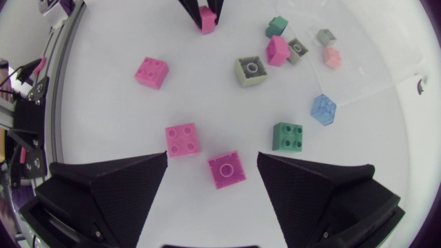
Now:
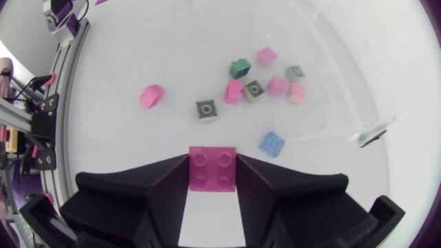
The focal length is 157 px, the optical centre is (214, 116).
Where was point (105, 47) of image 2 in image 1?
[106, 20]
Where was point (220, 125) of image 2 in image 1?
[266, 89]
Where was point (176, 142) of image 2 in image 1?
[215, 115]
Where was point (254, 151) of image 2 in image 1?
[307, 118]
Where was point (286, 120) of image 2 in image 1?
[329, 85]
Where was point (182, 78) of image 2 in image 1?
[211, 38]
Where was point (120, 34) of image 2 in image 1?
[123, 6]
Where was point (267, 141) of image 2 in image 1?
[321, 105]
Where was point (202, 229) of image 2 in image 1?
[259, 226]
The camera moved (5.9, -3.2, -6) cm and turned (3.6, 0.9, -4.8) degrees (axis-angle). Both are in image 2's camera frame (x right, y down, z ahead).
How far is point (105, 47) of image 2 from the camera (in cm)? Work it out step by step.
Same point in image 1: (106, 20)
Lens distortion: too large to triangulate
Depth by eye ≈ 29.3 cm
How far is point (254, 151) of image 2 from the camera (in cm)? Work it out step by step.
Same point in image 1: (307, 118)
Lens distortion: too large to triangulate
Depth by eye ≈ 25.1 cm
